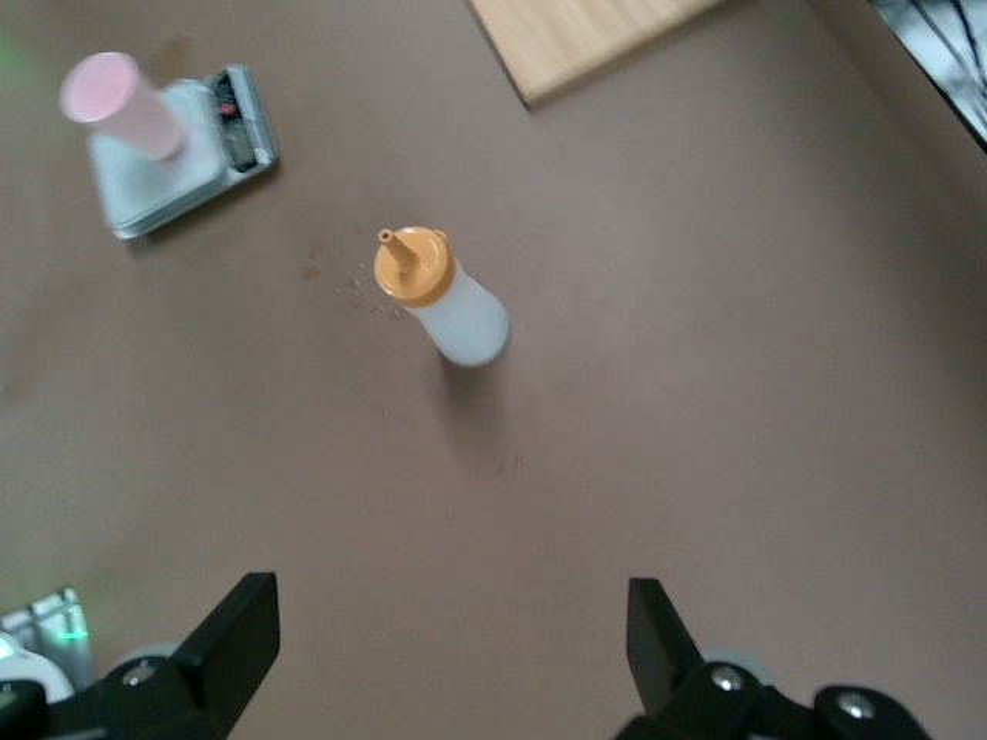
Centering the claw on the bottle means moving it 41 mm left and 101 mm up.
